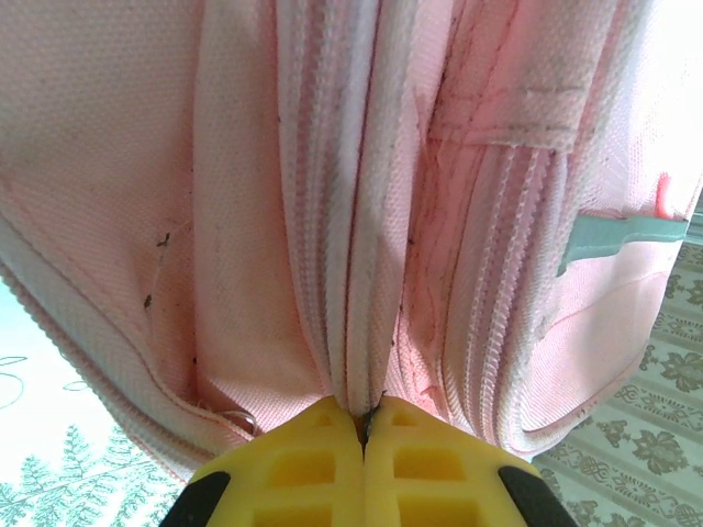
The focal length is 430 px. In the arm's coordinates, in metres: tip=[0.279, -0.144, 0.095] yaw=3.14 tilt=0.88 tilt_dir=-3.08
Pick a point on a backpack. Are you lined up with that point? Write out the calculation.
Backpack: at (275, 205)
Spot straight below the gripper: (317, 394)
Offset right in the image ≈ -0.002 m
Offset up in the image ≈ 0.046 m
Image right, in the arm's axes = (cos(yaw), sin(yaw)) = (cos(3.14), sin(3.14)) = (-1.000, 0.002)
Image up, in the arm's axes = (-sin(yaw), cos(yaw)) = (-0.002, -1.000)
Move = offset right × image right + offset up × image up = -0.002 × (-1.000, 0.002) + 0.046 × (-0.002, -1.000) = (0.002, -0.046) m
New position = tip + move = (0.279, -0.144) + (0.002, -0.046) = (0.281, -0.190) m
Length of the move = √(0.002² + (-0.046)²) = 0.046 m
Lined up (within 0.02 m)? 0.046 ≥ 0.02, so no
